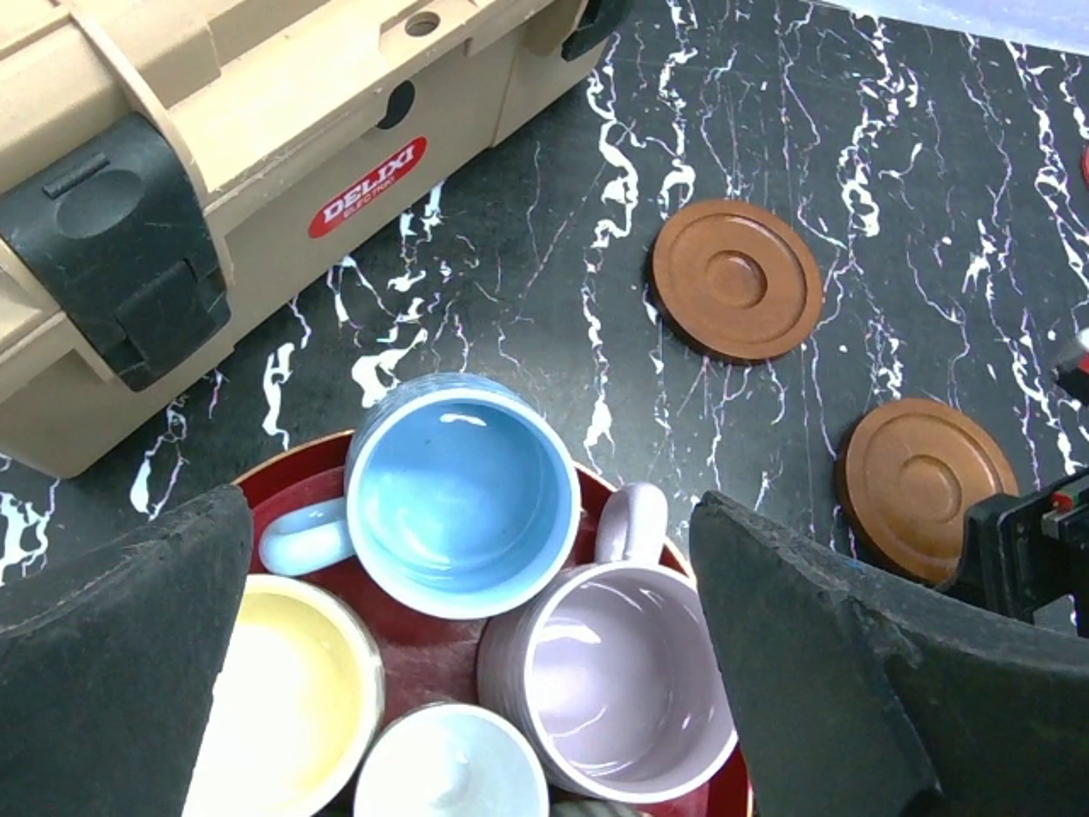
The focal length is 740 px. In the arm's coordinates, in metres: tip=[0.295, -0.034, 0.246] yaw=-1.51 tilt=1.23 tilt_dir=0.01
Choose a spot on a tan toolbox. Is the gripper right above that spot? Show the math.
Tan toolbox: at (80, 174)
Spot straight below the gripper: (413, 590)
Gap right in the image ≈ -0.100 m
Gap up in the image ≈ 0.090 m
Image right, in the arm's axes = (cos(yaw), sin(yaw)) = (cos(-1.51), sin(-1.51)) = (0.061, -0.998)
Image up, in the arm's axes = (-sin(yaw), cos(yaw)) = (0.998, 0.061)
Move = gap right · image right + gap up · image up = -0.100 · (0.061, -0.998) + 0.090 · (0.998, 0.061) = (0.084, 0.105) m
Goal = tip + move = (0.295, -0.034) + (0.084, 0.105) = (0.379, 0.071) m
Distance to move = √(0.084² + 0.105²) = 0.134 m
Lined up (within 0.02 m)? 0.134 ≥ 0.02, so no
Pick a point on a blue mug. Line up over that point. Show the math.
Blue mug: at (455, 511)
Spot straight below the gripper: (413, 590)
Gap right in the image ≈ 0.022 m
Gap up in the image ≈ 0.044 m
Image right, in the arm's axes = (cos(yaw), sin(yaw)) = (cos(-1.51), sin(-1.51)) = (0.061, -0.998)
Image up, in the arm's axes = (-sin(yaw), cos(yaw)) = (0.998, 0.061)
Move = gap right · image right + gap up · image up = 0.022 · (0.061, -0.998) + 0.044 · (0.998, 0.061) = (0.045, -0.019) m
Goal = tip + move = (0.295, -0.034) + (0.045, -0.019) = (0.340, -0.053) m
Distance to move = √(0.045² + (-0.019)²) = 0.049 m
Lined up already (within 0.02 m)? 0.049 ≥ 0.02, so no
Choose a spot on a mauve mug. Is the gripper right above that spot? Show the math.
Mauve mug: at (601, 679)
Spot straight below the gripper: (413, 590)
Gap right in the image ≈ 0.094 m
Gap up in the image ≈ -0.032 m
Image right, in the arm's axes = (cos(yaw), sin(yaw)) = (cos(-1.51), sin(-1.51)) = (0.061, -0.998)
Image up, in the arm's axes = (-sin(yaw), cos(yaw)) = (0.998, 0.061)
Move = gap right · image right + gap up · image up = 0.094 · (0.061, -0.998) + (-0.032) · (0.998, 0.061) = (-0.026, -0.096) m
Goal = tip + move = (0.295, -0.034) + (-0.026, -0.096) = (0.269, -0.130) m
Distance to move = √((-0.026)² + (-0.096)²) = 0.099 m
Lined up (within 0.02 m)? 0.099 ≥ 0.02, so no
